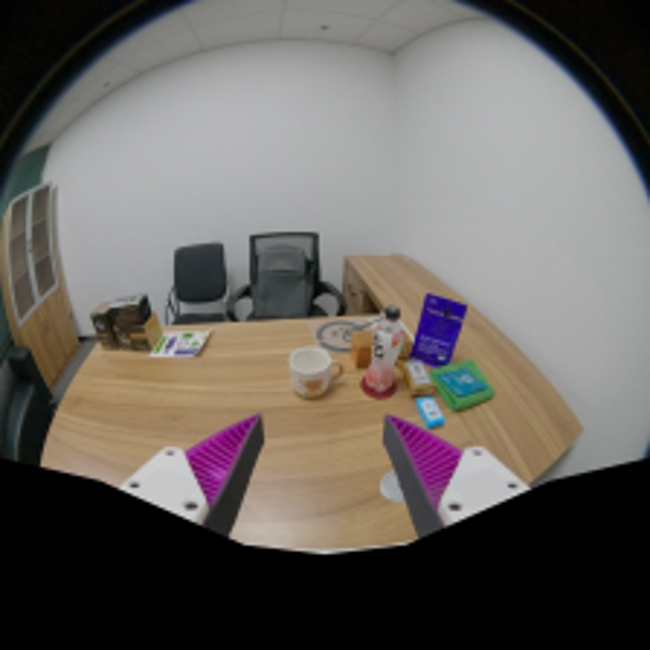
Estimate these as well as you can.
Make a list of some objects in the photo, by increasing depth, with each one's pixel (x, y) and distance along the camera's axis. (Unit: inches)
- pink plastic bottle: [387, 340]; 19.7 in
- blue small packet: [428, 407]; 20.3 in
- blue small packet: [462, 381]; 22.3 in
- white mug: [311, 369]; 23.7 in
- green packet: [462, 367]; 24.6 in
- purple bag: [439, 323]; 24.9 in
- brown cardboard box: [143, 338]; 24.9 in
- booklet: [175, 343]; 28.0 in
- black office chair: [285, 280]; 53.0 in
- wooden cabinet: [355, 291]; 54.2 in
- black office chair: [198, 268]; 58.6 in

